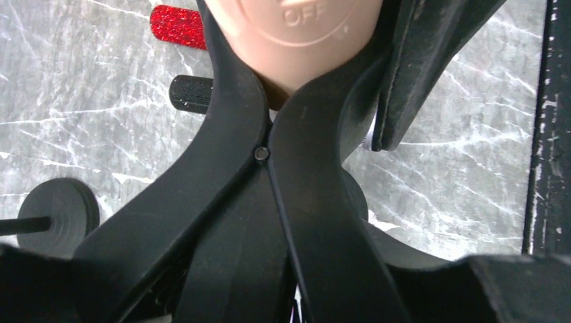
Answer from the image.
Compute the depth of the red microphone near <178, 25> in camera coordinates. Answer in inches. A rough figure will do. about 13 inches
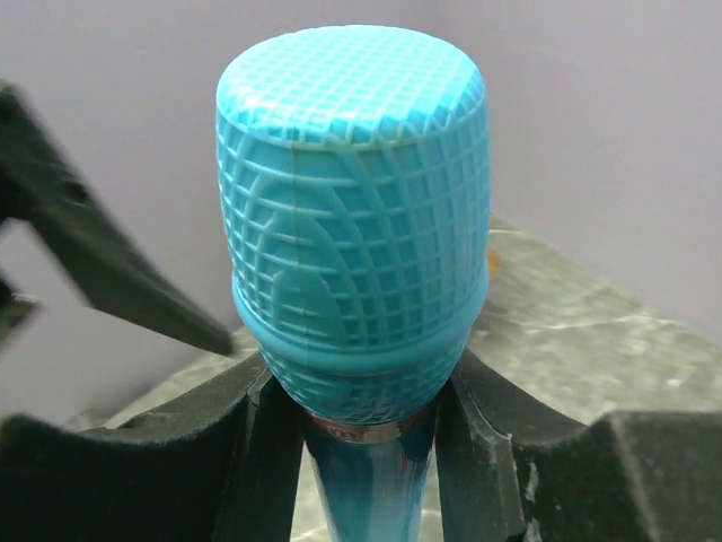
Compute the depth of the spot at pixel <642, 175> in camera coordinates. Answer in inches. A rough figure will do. about 24 inches
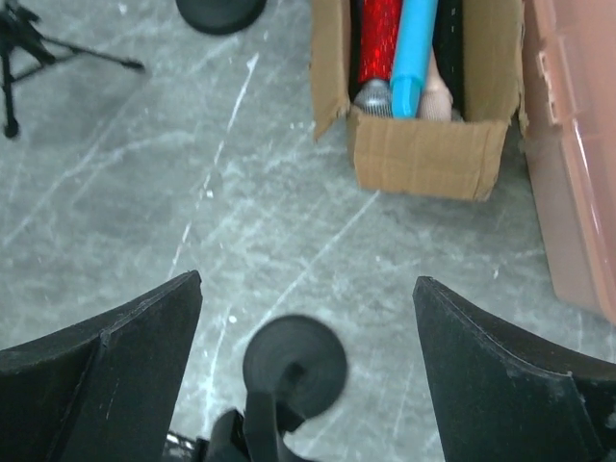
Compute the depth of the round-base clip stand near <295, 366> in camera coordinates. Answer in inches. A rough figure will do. about 17 inches
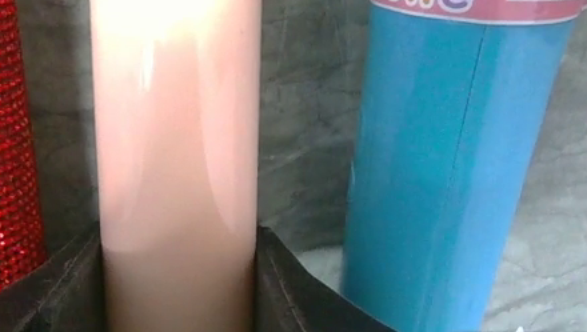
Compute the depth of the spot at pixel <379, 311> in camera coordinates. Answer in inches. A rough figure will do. about 5 inches
